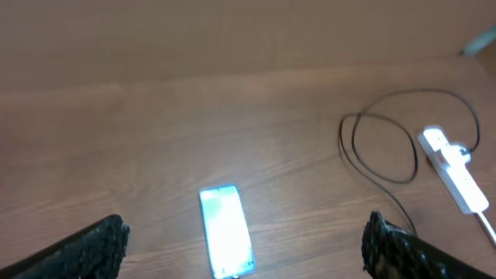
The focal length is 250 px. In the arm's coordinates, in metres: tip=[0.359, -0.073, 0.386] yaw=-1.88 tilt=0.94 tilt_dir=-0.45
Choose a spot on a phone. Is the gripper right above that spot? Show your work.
Phone: pixel (231, 255)
Spot straight below the gripper: (205, 259)
Gap right in the picture ≈ 0.045 m
Gap up in the picture ≈ 0.007 m
Picture right, in the arm's axes = (cos(yaw), sin(yaw)) = (cos(-1.88), sin(-1.88)) = (-0.304, -0.953)
Picture up, in the arm's axes = (-sin(yaw), cos(yaw)) = (0.953, -0.304)
Move = gap right · picture right + gap up · picture up = 0.045 · (-0.304, -0.953) + 0.007 · (0.953, -0.304) = (-0.007, -0.045) m
Goal = tip + move = (0.359, -0.073) + (-0.007, -0.045) = (0.352, -0.118) m
Distance to move = √((-0.007)² + (-0.045)²) = 0.046 m
Lined up (within 0.02 m)? 0.046 ≥ 0.02, so no
